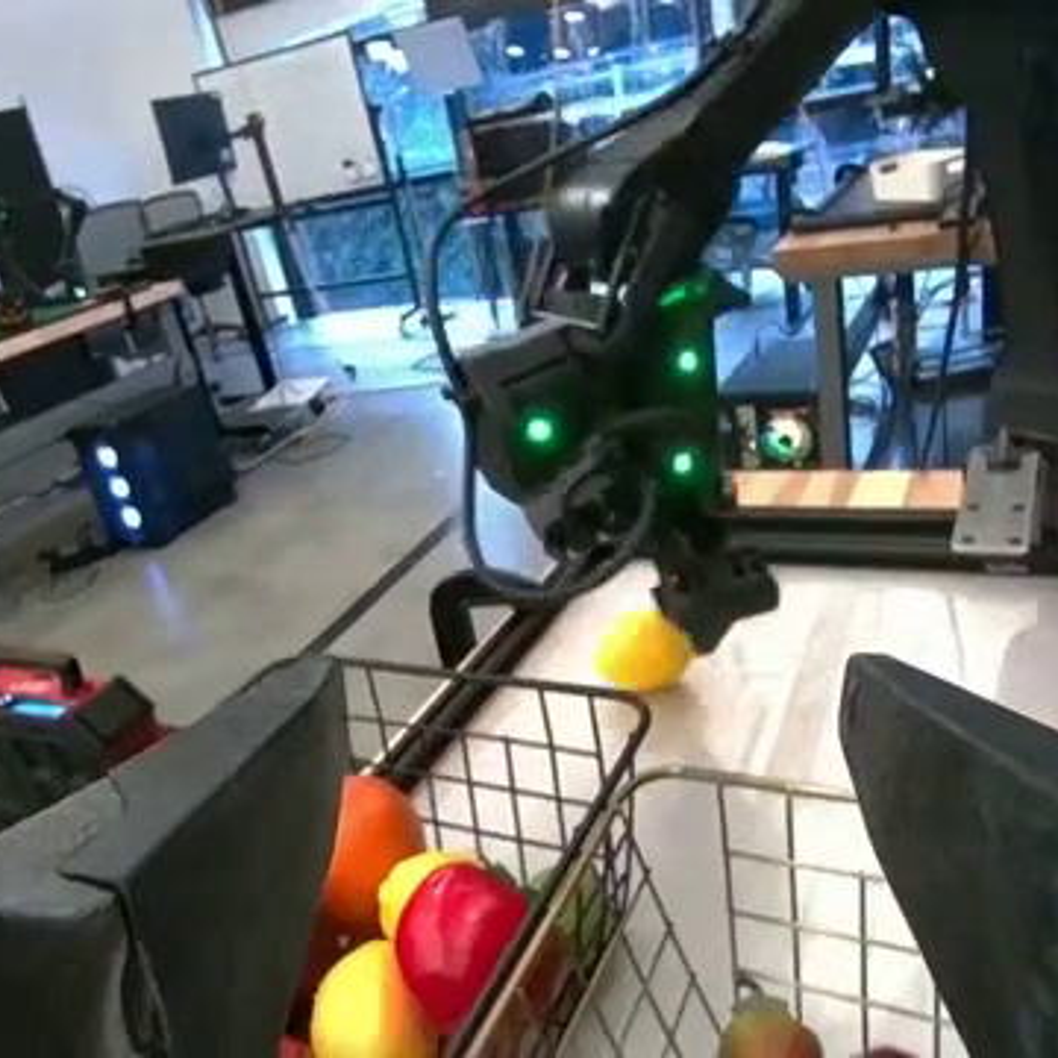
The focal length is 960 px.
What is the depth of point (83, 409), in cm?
349.8
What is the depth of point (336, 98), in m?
4.991
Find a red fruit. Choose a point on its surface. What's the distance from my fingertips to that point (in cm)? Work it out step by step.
Where the fingertips would meet: pixel (594, 704), depth ≈ 11.0 cm
Red fruit: pixel (468, 909), depth ≈ 38.3 cm
Forward = object depth − fingertip depth = 38.3 − 11.0 = 27.3 cm
Right of the fingertips ≈ -2.5 cm
Down from the fingertips ≈ 13.1 cm
Total distance = √(forward² + right² + down²) = √(27.3² + (-2.5)² + 13.1²) = 30.4 cm
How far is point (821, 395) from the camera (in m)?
2.117
